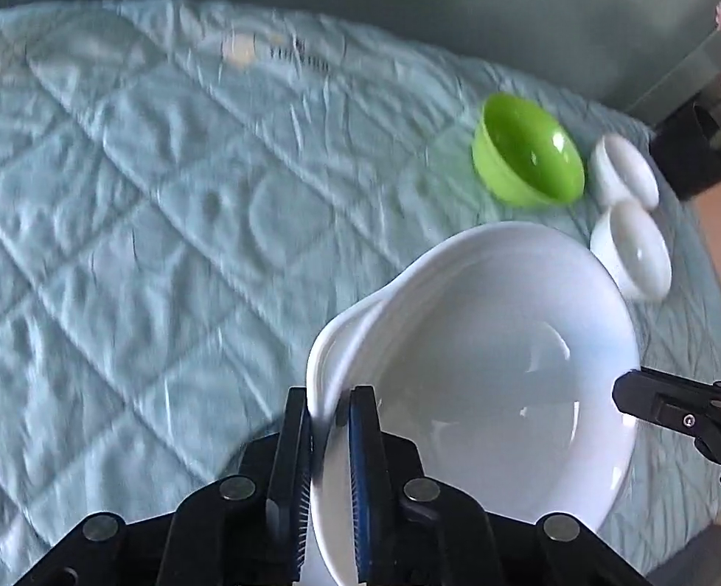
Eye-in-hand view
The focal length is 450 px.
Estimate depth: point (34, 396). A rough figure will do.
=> That's 22 cm.
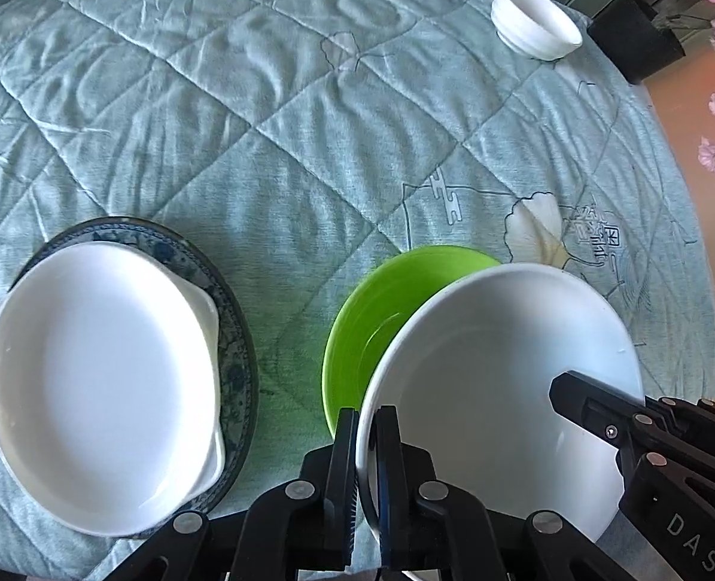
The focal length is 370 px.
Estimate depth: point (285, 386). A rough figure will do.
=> That's 19 cm.
